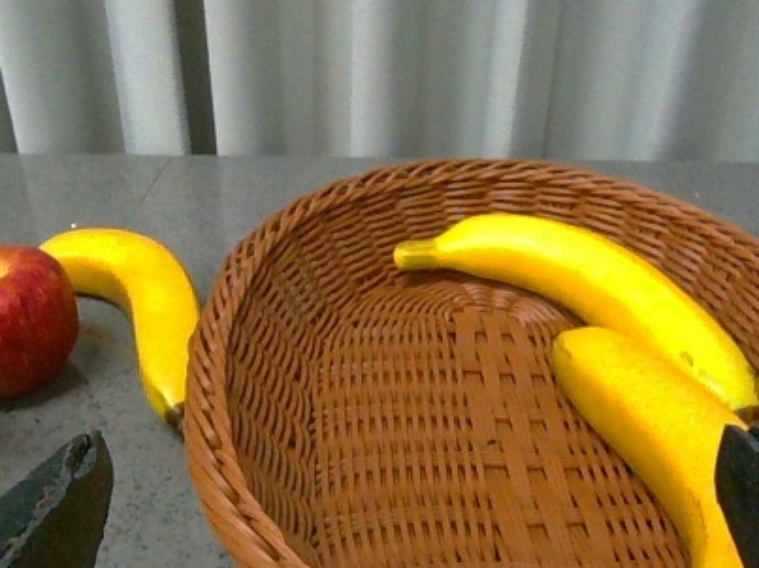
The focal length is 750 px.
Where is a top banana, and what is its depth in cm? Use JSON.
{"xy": [558, 260], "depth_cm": 38.7}
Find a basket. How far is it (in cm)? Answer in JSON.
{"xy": [398, 476], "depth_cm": 29.9}
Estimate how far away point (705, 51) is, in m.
0.614
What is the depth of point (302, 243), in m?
0.385
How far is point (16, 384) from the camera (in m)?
0.345
